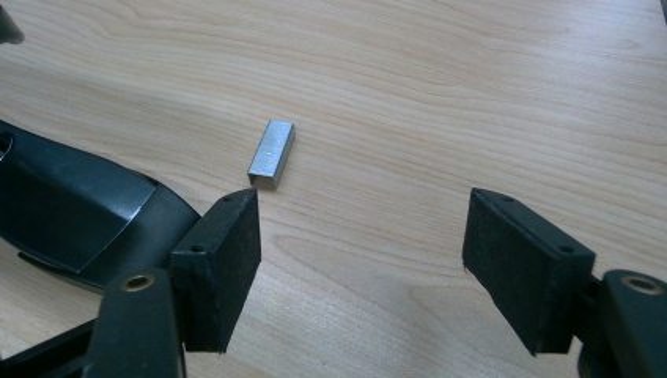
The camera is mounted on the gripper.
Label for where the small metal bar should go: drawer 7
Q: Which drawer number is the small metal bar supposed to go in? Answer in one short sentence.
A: It should go in drawer 7.
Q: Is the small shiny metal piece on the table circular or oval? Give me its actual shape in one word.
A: Rectangular
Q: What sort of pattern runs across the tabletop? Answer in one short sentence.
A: The tabletop has a pale wood grain pattern.
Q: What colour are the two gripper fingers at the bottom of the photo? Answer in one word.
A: Black
Q: How wide do my fingers need to spread to hold the staples @ (x=272, y=155)?
A: 1.5 cm
